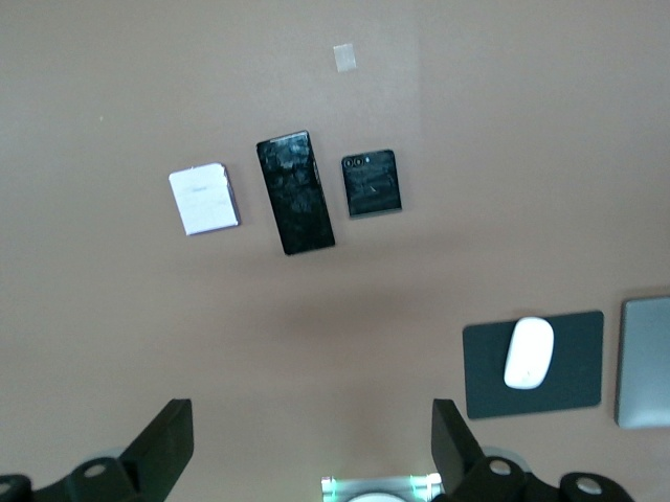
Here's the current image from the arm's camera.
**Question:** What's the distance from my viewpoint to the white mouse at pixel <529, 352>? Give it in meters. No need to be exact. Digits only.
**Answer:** 0.59

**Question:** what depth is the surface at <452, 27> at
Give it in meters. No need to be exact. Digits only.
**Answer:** 0.50

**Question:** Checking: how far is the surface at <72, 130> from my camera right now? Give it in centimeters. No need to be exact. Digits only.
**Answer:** 53

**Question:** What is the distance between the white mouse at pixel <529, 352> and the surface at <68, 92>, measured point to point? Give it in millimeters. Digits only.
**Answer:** 725

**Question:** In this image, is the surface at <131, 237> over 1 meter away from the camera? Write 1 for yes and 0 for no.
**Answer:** 0

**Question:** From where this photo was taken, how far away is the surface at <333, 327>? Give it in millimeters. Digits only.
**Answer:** 601

